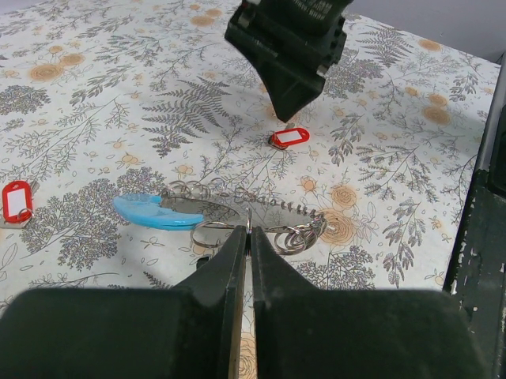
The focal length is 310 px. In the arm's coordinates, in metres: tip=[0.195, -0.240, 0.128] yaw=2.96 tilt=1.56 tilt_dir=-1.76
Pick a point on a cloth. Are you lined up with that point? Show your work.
Cloth: pixel (129, 96)
Going straight down, the gripper lands at: (234, 312)
Gap right in the picture ≈ -0.142 m
Gap up in the picture ≈ 0.260 m
Picture right, in the arm's axes = (cos(yaw), sin(yaw)) = (cos(2.96), sin(2.96)) = (-0.984, 0.181)
Picture up, in the arm's axes = (-sin(yaw), cos(yaw)) = (-0.181, -0.984)
Move = gap right * picture right + gap up * picture up = -0.142 * (-0.984, 0.181) + 0.260 * (-0.181, -0.984) = (0.093, -0.282) m
New position = tip + move = (0.195, -0.240) + (0.093, -0.282) = (0.288, -0.522) m
Length of the move = sqrt(0.093^2 + (-0.282)^2) = 0.297 m
Lined up (within 0.02 m)? 0.297 >= 0.02, so no
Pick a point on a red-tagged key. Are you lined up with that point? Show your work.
Red-tagged key: pixel (288, 137)
Going straight down, the gripper lands at: (234, 312)
Gap right in the picture ≈ 0.057 m
Gap up in the picture ≈ 0.201 m
Picture right, in the arm's axes = (cos(yaw), sin(yaw)) = (cos(2.96), sin(2.96)) = (-0.984, 0.181)
Picture up, in the arm's axes = (-sin(yaw), cos(yaw)) = (-0.181, -0.984)
Move = gap right * picture right + gap up * picture up = 0.057 * (-0.984, 0.181) + 0.201 * (-0.181, -0.984) = (-0.092, -0.187) m
New position = tip + move = (0.195, -0.240) + (-0.092, -0.187) = (0.103, -0.427) m
Length of the move = sqrt((-0.092)^2 + (-0.187)^2) = 0.208 m
Lined up (within 0.02 m)? 0.208 >= 0.02, so no
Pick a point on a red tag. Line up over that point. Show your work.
Red tag: pixel (16, 193)
Going straight down, the gripper lands at: (234, 312)
Gap right in the picture ≈ -0.205 m
Gap up in the picture ≈ 0.099 m
Picture right, in the arm's axes = (cos(yaw), sin(yaw)) = (cos(2.96), sin(2.96)) = (-0.984, 0.181)
Picture up, in the arm's axes = (-sin(yaw), cos(yaw)) = (-0.181, -0.984)
Move = gap right * picture right + gap up * picture up = -0.205 * (-0.984, 0.181) + 0.099 * (-0.181, -0.984) = (0.184, -0.135) m
New position = tip + move = (0.195, -0.240) + (0.184, -0.135) = (0.379, -0.375) m
Length of the move = sqrt(0.184^2 + (-0.135)^2) = 0.228 m
Lined up already (within 0.02 m)? 0.228 >= 0.02, so no
